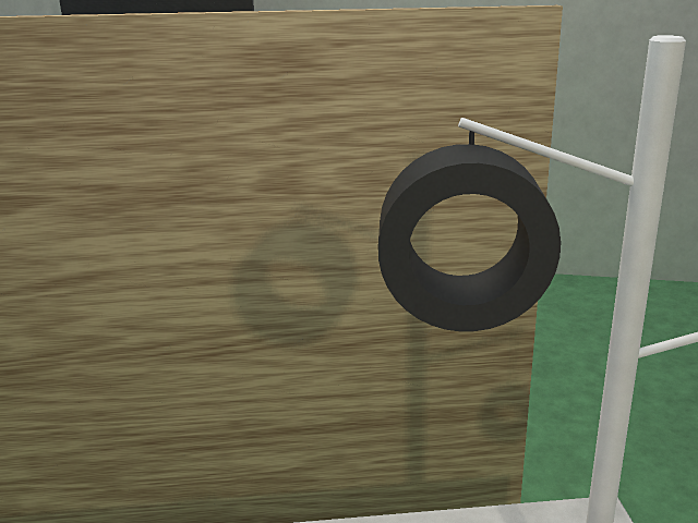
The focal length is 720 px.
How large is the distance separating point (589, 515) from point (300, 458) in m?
0.648

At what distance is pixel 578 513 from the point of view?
781mm

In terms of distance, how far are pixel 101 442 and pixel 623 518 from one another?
75.9cm

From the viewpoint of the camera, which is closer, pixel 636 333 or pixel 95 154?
pixel 636 333

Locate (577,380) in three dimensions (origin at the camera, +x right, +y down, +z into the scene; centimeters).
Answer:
(84.7, 44.3, 265.8)

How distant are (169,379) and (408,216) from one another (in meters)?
0.737

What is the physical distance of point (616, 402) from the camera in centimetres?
53.3

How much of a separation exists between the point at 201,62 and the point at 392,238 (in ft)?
1.837

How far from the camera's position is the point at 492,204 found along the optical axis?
1.019m

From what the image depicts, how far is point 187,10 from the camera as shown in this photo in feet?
9.010

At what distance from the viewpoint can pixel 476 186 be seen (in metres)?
0.438

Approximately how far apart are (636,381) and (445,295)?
2.417 metres

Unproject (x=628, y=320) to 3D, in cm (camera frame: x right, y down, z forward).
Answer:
(19.8, 4.2, 50.6)

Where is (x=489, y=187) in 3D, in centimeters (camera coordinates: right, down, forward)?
(8.5, -4.5, 43.8)

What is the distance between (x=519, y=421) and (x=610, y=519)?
23.53 inches

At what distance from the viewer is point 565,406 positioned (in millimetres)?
2507

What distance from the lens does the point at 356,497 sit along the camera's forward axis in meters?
1.201

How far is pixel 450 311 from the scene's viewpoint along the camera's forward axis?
472 mm

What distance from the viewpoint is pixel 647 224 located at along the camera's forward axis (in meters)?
0.477
